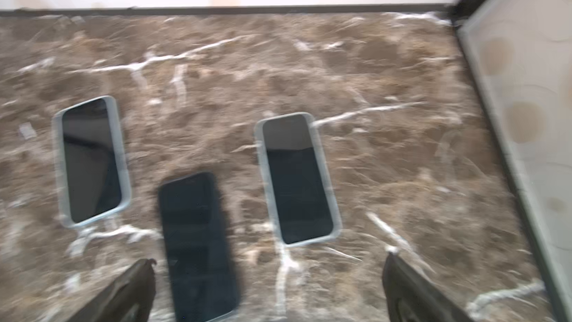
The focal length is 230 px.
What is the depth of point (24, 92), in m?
0.33
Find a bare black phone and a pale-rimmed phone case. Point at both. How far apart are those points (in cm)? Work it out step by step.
Bare black phone: at (196, 250), depth ≈ 26.6 cm
Pale-rimmed phone case: at (91, 161), depth ≈ 29.0 cm
Offset in the image plane ≈ 16.7 cm
Depth offset = 29.0 − 26.6 = 2.4 cm
Distance = √(offset in the image plane² + depth offset²) = √(16.7² + 2.4²) = 16.9 cm
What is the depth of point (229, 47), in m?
0.36
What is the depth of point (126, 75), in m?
0.34
